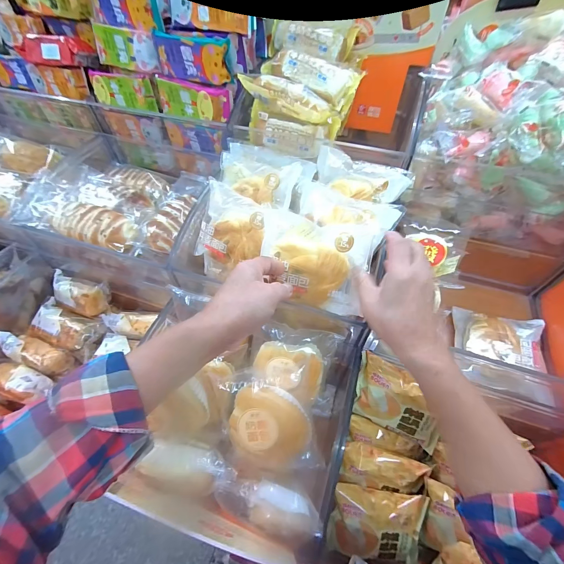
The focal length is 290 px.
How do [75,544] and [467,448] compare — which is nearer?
[467,448]

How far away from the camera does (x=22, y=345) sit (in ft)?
1.626

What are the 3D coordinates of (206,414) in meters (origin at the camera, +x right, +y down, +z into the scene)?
(-0.099, 0.173, 0.374)

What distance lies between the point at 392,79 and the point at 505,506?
66.4 cm

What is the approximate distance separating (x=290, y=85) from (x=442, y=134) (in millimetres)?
242

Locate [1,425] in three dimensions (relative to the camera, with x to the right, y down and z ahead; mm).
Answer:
(-198, 101, 202)

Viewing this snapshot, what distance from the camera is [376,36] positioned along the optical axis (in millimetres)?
516

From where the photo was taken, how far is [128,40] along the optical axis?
19.14 inches

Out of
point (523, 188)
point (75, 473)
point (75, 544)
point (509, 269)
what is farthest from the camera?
point (75, 544)

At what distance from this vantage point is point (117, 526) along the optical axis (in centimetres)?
99.3

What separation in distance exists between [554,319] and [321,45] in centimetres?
60.4

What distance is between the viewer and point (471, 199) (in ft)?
1.520

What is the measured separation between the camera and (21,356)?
19.05 inches

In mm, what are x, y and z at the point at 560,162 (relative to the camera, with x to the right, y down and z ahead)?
(365, -157, 376)

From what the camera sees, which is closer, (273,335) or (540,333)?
(273,335)

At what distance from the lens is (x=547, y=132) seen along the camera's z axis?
0.384 m

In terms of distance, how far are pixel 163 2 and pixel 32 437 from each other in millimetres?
649

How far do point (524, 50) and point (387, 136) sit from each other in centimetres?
24.8

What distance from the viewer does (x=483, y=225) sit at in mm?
482

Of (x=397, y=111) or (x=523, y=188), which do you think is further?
(x=397, y=111)

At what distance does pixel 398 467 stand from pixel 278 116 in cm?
57.4

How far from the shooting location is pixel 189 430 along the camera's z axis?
36.2 centimetres

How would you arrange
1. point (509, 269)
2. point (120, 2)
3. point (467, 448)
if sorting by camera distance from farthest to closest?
point (509, 269)
point (120, 2)
point (467, 448)
